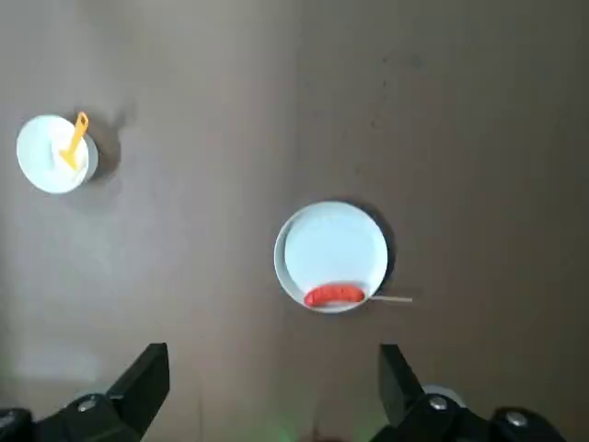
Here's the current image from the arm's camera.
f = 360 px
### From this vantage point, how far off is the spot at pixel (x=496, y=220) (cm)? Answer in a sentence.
The distance from the camera to the spot at pixel (x=496, y=220) is 56.6 centimetres.

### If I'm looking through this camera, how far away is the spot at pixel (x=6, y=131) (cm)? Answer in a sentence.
Relative to the camera, the spot at pixel (x=6, y=131) sits at a depth of 60.7 centimetres.

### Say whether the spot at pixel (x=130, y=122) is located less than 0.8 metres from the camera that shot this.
Yes

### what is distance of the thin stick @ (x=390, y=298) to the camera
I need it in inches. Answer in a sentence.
Seen from the camera, the thin stick @ (x=390, y=298) lies at a depth of 23.6 inches.

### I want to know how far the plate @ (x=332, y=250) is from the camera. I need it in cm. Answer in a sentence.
Relative to the camera, the plate @ (x=332, y=250) sits at a depth of 59.1 centimetres.

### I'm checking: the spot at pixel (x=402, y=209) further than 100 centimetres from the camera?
No

